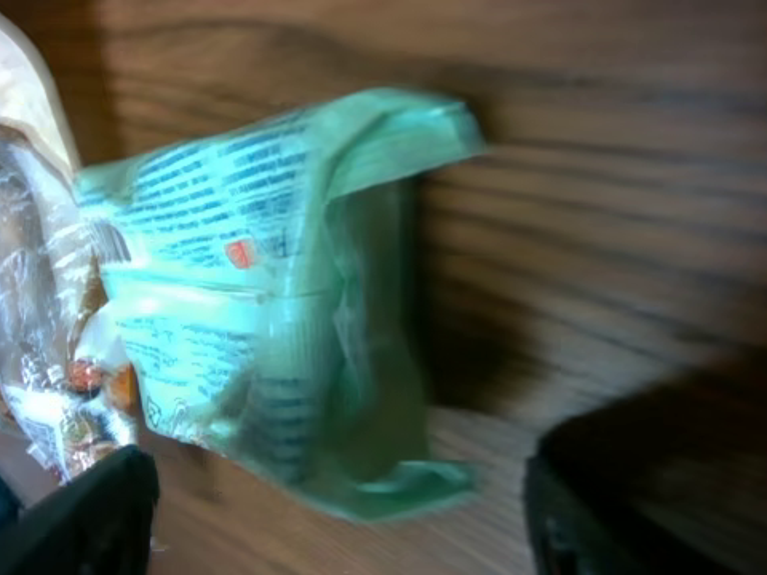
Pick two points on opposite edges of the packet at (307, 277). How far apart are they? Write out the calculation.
Real size ~ 6.1 cm
Endpoints: (265, 122), (374, 518)
Size in the image = sqrt((374 - 265)**2 + (518 - 122)**2) = 411 px
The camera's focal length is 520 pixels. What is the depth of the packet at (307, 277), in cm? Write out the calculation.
Depth = focal length * real size / size in the image = 520 * 6.1 / 411 = 7.7 cm
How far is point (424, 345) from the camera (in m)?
0.105
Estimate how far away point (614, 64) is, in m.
0.068
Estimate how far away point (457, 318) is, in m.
0.097
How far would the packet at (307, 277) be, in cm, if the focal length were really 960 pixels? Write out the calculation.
Depth = focal length * real size / size in the image = 960 * 6.1 / 411 = 14.2 cm
